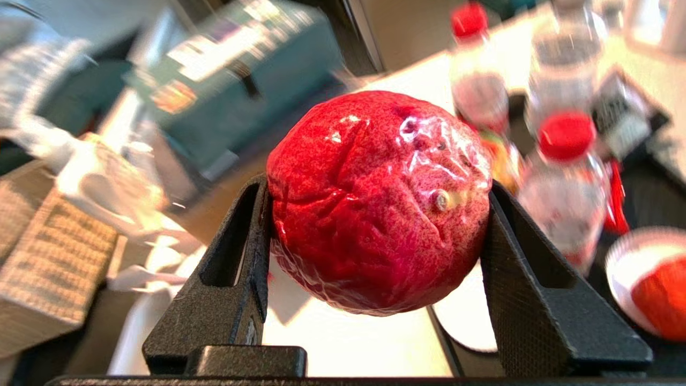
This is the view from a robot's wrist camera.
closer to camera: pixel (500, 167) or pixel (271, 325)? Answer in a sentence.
In this photo, of pixel (500, 167) and pixel (271, 325), the one closer to the camera is pixel (500, 167).
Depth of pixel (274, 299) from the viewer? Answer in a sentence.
The distance between the camera and pixel (274, 299) comes out to 498 mm.
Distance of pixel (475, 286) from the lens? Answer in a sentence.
Pixel (475, 286) appears at a camera distance of 400 mm.
